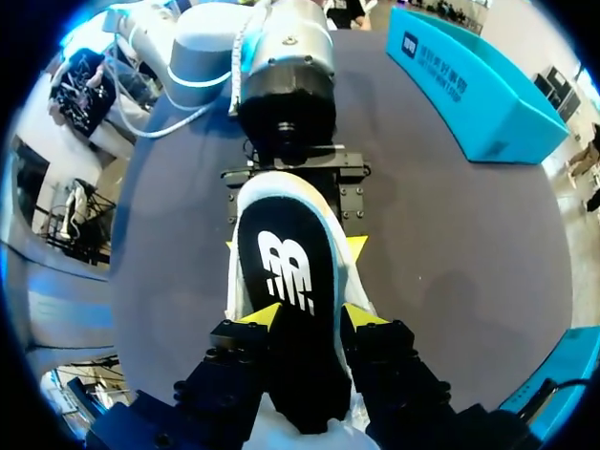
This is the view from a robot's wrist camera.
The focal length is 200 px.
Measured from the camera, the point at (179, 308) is 20.7 cm away.
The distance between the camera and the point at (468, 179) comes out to 20.5 cm.
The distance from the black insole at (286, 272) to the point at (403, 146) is 23.2 cm.
